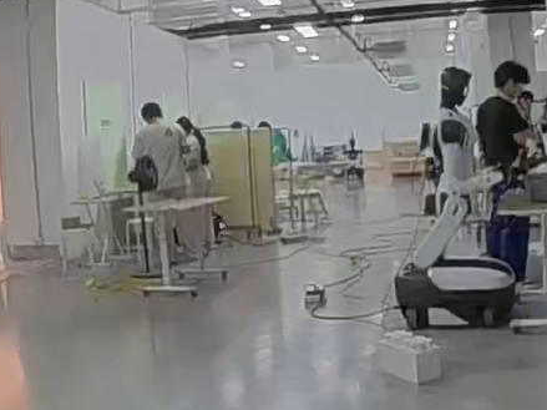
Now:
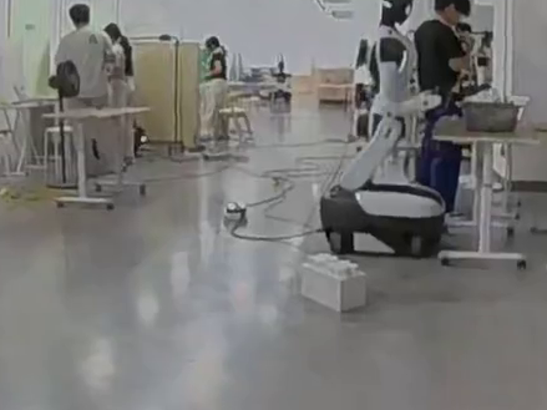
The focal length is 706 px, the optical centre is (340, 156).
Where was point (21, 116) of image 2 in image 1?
[103, 210]
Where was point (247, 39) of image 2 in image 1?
[317, 118]
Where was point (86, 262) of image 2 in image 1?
[172, 347]
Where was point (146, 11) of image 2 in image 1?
[216, 99]
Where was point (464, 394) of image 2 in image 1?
out of view
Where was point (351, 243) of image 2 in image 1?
[426, 318]
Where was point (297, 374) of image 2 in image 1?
out of view
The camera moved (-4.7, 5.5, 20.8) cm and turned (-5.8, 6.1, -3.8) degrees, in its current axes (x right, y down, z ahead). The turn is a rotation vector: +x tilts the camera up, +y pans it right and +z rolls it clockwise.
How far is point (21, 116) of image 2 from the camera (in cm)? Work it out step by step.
Match in image 1: (103, 210)
Lens distortion: too large to triangulate
Depth by eye ≈ 633.0 cm
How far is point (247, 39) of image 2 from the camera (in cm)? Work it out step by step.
Match in image 1: (317, 118)
Lens distortion: small
With the camera's turn undone = (317, 118) rotated by (5.8, -6.1, 3.8) degrees = (246, 41)
Disparity in y = 41 - 39 = 2 px, too small to triangulate
Depth by eye ≈ 728.4 cm
